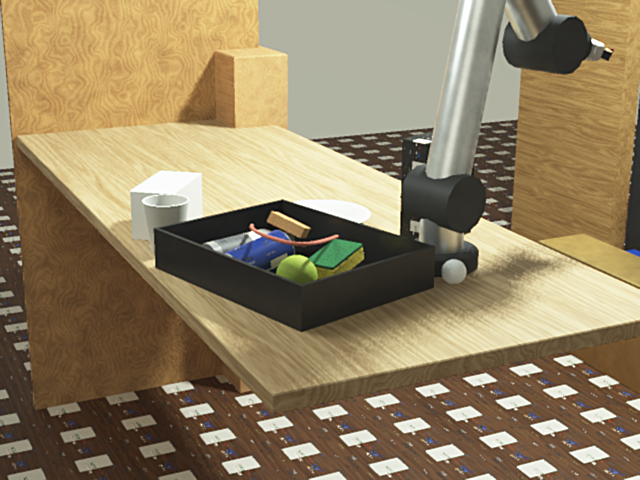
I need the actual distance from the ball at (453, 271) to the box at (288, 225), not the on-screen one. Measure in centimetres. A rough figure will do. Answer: 32 centimeters
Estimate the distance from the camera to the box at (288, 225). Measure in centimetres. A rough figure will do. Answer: 192 centimeters
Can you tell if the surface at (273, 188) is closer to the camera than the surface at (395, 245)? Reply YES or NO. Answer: NO
